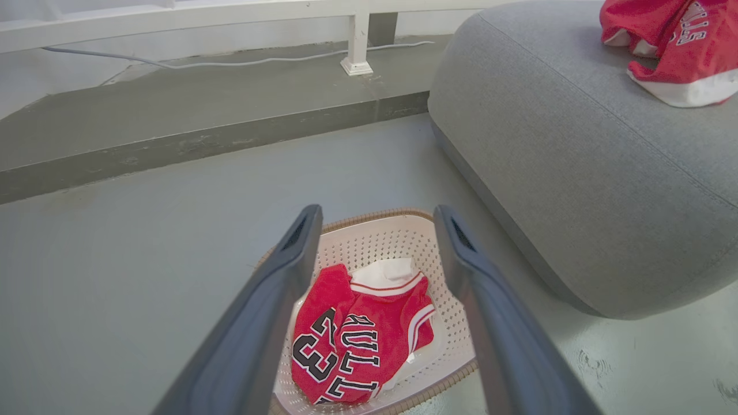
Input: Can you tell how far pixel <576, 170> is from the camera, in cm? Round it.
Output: 36 cm.
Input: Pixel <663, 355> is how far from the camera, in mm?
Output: 469 mm.
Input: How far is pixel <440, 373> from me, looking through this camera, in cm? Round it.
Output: 34 cm.
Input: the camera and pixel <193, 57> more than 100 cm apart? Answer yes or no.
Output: No.
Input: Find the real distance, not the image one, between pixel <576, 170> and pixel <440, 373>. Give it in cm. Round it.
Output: 31 cm.
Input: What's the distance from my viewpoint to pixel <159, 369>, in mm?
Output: 395 mm.
